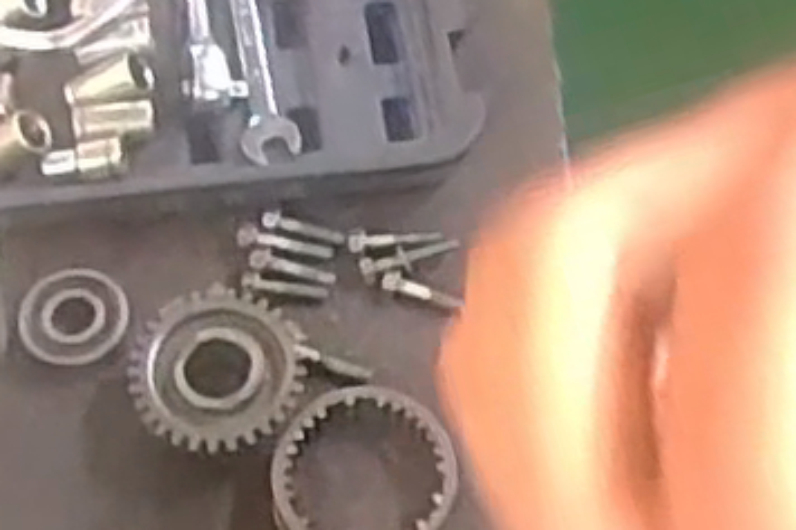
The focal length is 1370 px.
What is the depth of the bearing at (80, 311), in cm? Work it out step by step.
Edges: (16, 317), (131, 317)
Physical size ≈ 5.6 cm
Size in pixels = 131 − 16 = 115 px
Distance = focal length × physical size / size in pixels = 1370 × 5.6 / 115 = 66.7 cm
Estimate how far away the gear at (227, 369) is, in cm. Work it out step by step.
Edges: (127, 369), (306, 369)
Physical size ≈ 8.5 cm
Size in pixels = 306 − 127 = 179 px
Distance = focal length × physical size / size in pixels = 1370 × 8.5 / 179 = 65.1 cm
